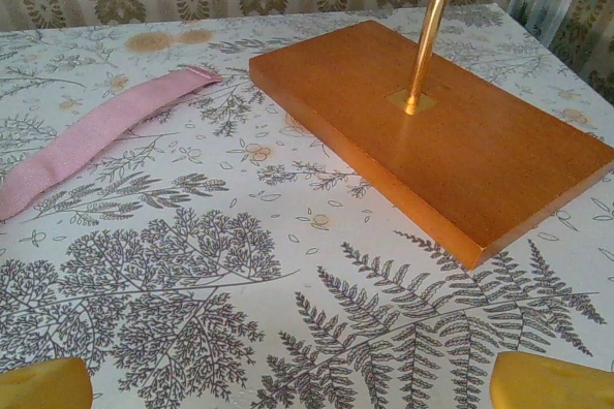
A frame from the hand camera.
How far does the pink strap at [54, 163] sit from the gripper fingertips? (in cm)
Something like 21.4 cm.
